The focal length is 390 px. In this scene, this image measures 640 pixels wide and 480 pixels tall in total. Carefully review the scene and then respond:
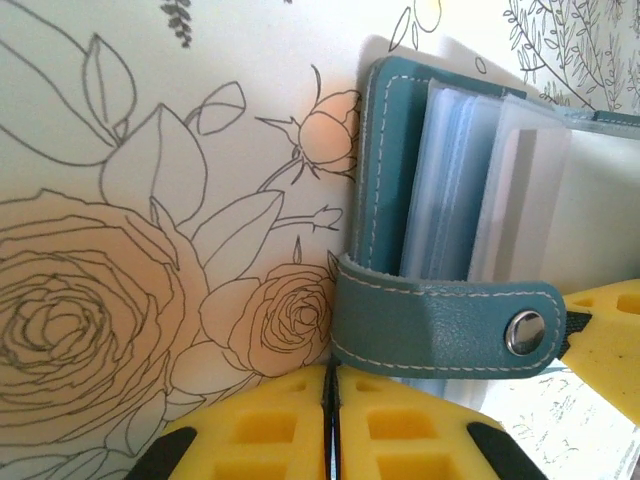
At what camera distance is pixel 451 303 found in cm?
7.4

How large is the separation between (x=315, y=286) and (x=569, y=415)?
0.855 feet

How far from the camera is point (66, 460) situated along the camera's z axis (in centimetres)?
6.1

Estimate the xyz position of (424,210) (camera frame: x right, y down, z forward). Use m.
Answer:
(0.022, -0.006, 0.083)

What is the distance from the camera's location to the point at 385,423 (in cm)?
7.0

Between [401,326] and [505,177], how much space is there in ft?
0.14

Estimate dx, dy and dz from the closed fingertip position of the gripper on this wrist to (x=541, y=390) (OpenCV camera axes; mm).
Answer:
(114, 45, 110)

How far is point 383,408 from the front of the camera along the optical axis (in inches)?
2.72

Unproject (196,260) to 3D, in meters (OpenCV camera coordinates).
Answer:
(-0.022, 0.003, 0.066)

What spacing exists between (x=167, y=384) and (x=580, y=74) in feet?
0.53

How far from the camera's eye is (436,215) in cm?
8.4

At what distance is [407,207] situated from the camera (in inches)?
3.34

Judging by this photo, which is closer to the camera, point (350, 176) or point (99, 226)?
point (99, 226)

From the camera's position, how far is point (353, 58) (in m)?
0.08

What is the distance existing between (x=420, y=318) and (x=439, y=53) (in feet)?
0.20

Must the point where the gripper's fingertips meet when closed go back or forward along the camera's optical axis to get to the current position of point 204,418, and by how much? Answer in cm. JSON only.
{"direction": "back", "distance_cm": 2.7}

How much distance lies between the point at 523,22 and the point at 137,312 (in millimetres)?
121

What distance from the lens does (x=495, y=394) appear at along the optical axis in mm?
166

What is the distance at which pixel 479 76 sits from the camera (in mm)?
102

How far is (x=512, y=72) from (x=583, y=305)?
0.266 ft

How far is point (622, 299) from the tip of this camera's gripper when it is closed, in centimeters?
10.5

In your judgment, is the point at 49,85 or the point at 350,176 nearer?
the point at 49,85

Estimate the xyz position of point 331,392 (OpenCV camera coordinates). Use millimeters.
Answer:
(2, 33, 85)

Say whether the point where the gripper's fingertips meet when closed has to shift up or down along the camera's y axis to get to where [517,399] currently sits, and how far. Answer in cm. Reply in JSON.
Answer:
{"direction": "down", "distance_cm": 4.2}
